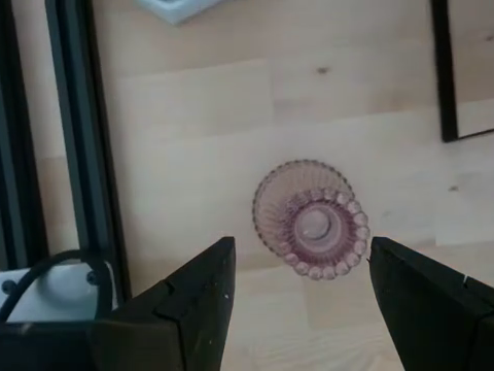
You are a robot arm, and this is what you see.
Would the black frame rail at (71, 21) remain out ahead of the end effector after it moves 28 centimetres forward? No.
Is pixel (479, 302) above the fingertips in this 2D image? No.
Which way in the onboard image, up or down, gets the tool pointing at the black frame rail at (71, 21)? up
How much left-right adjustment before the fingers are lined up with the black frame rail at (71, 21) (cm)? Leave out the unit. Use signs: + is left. 13.7
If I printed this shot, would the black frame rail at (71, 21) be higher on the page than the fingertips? Yes.
